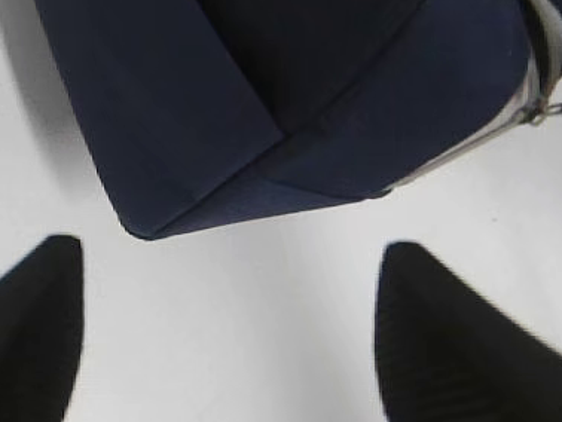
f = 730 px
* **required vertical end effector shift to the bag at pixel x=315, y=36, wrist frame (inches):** 0.9 up
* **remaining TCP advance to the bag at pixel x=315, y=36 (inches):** 4.1
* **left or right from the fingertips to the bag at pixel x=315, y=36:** right
